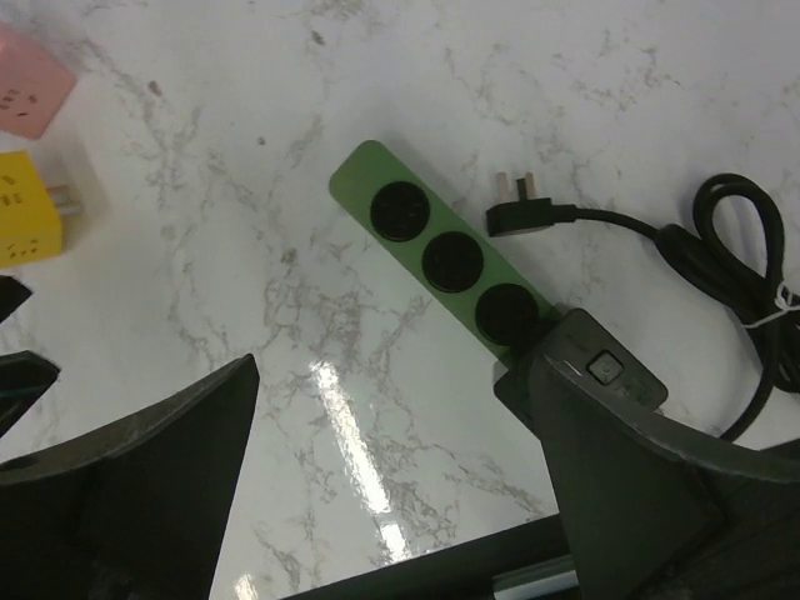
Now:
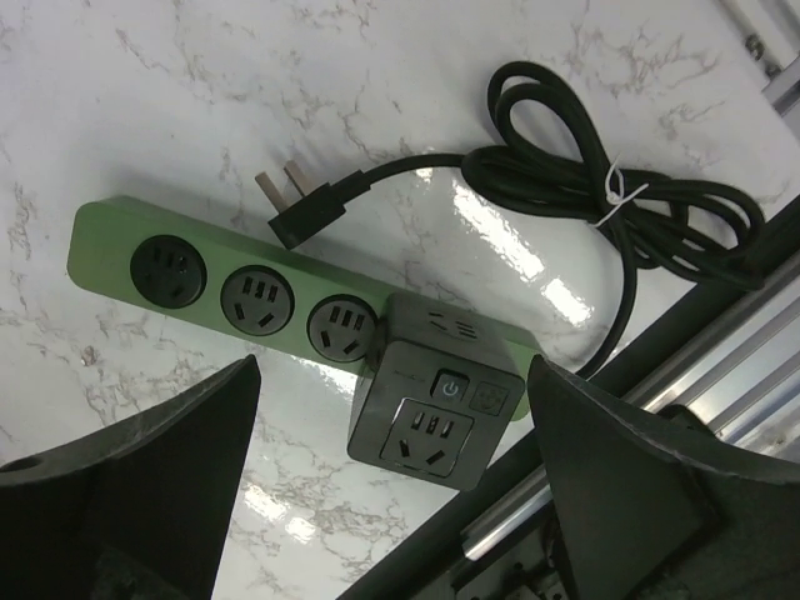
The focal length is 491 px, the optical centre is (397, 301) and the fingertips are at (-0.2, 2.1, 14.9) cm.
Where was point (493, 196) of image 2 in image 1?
[675, 263]
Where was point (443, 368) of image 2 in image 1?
[606, 349]
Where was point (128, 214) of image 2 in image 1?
[395, 158]
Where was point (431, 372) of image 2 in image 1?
[595, 349]
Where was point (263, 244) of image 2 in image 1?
[469, 228]
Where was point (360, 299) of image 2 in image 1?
[532, 297]
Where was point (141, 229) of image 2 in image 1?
[399, 173]
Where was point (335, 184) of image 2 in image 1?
[553, 205]
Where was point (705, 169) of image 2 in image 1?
out of view
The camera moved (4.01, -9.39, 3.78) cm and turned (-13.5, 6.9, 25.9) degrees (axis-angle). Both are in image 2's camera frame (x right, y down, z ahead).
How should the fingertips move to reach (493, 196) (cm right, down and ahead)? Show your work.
In image 1: (675, 263)
Lens distortion: small
Without the rotation = (675, 263) rotated by (13.5, -6.9, -25.9) degrees = (550, 42)
Parallax in y = 42 - 196 = -154 px
Pixels from centre = 42 - 301 = -259 px
Depth = (focal length * move down - pixels from centre * move ahead) / parallax = (491 * (-9.39) - (-259) * 3.78) / (-154) = (-4610.49 - (-979.02)) / (-154) = -3631.47 / (-154) = 23.6 cm
Right of the camera = (x - centre x) * depth / focal length = (493 - 397) * 23.6 / 491 = 4.6 cm
Down from the camera = (y - centre y) * depth / focal length = (196 - 301) * 23.6 / 491 = -5.0 cm
From the fingertips = (right, down, depth) - fingertips = (4.6, -5.0, 23.6) - (-0.2, 2.1, 14.9) = (4.8, -7.1, 8.7) cm
Would closing now pinch that exact spot? no
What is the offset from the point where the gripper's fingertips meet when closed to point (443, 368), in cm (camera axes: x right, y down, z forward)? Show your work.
In image 1: (606, 349)
Lens distortion: small
Without the rotation = (606, 349) rotated by (13.5, -6.9, -25.9) degrees = (520, 155)
Parallax in y = 155 - 368 = -213 px
Pixels from centre = 155 - 301 = -146 px
Depth = (focal length * move down - pixels from centre * move ahead) / parallax = (491 * (-9.39) - (-146) * 3.78) / (-213) = (-4610.49 - (-551.88)) / (-213) = -4058.61 / (-213) = 19.1 cm
Right of the camera = (x - centre x) * depth / focal length = (443 - 397) * 19.1 / 491 = 1.8 cm
Down from the camera = (y - centre y) * depth / focal length = (368 - 301) * 19.1 / 491 = 2.6 cm
From the fingertips = (right, down, depth) - fingertips = (1.8, 2.6, 19.1) - (-0.2, 2.1, 14.9) = (2.0, 0.5, 4.2) cm
Would closing now pinch that exact spot? no
